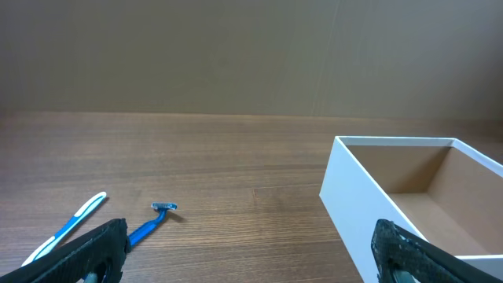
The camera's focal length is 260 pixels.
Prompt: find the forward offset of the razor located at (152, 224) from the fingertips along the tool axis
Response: 16.3 cm ahead.

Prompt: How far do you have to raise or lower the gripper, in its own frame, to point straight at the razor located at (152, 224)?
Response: Shift 15.4 cm down.

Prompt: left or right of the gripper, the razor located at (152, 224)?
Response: Pretty sure it's left.

